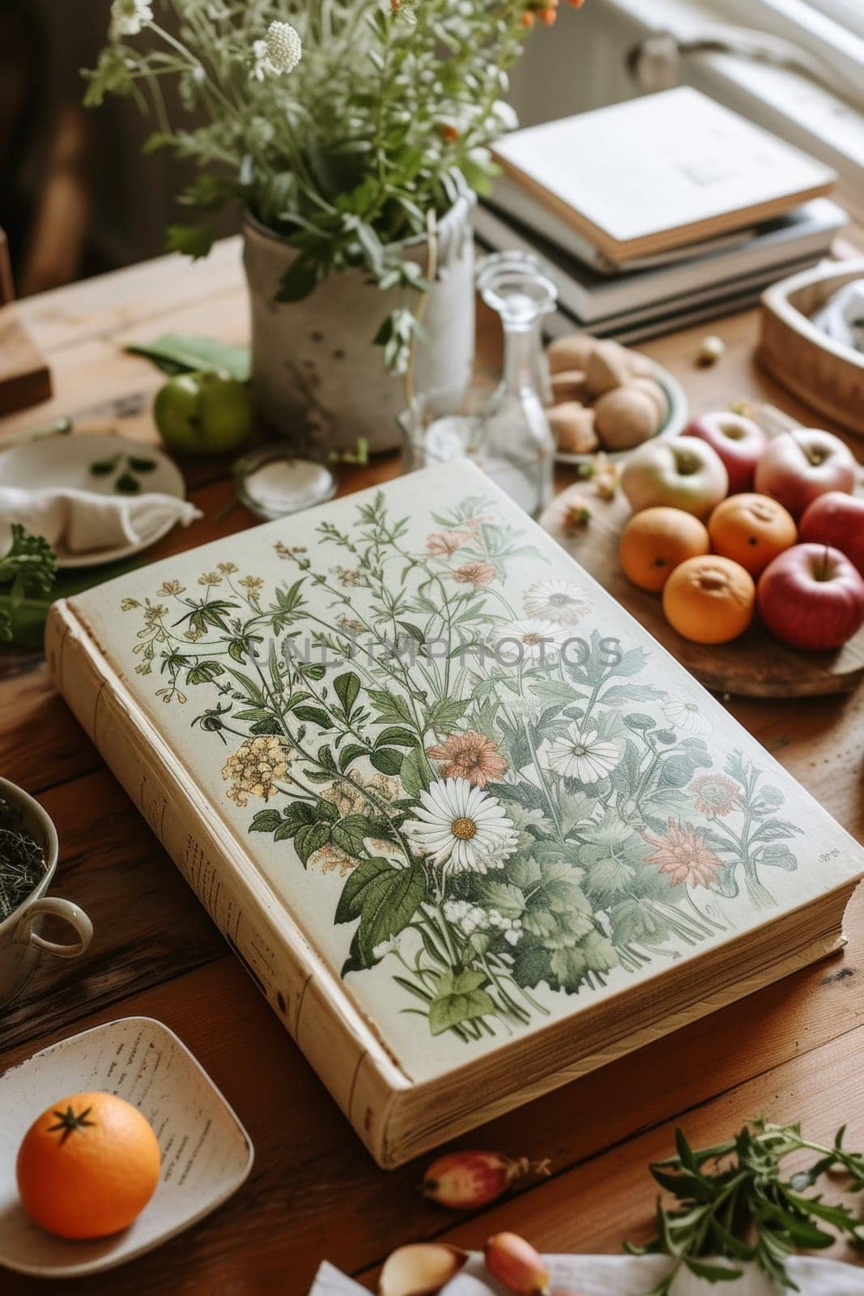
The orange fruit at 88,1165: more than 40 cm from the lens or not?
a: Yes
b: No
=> a
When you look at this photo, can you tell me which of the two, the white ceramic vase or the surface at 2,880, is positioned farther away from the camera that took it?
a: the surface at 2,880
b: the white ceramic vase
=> b
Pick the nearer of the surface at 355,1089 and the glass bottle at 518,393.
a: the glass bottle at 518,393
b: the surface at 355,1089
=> b
